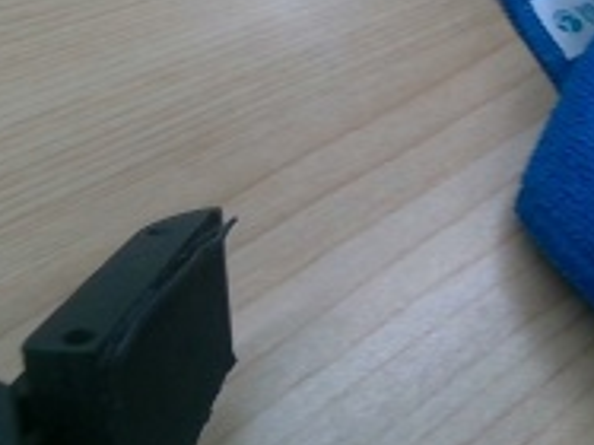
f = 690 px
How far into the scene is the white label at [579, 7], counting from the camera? 16.8 centimetres
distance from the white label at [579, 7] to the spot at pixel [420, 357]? 10.4 centimetres
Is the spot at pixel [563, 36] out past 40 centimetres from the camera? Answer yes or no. no
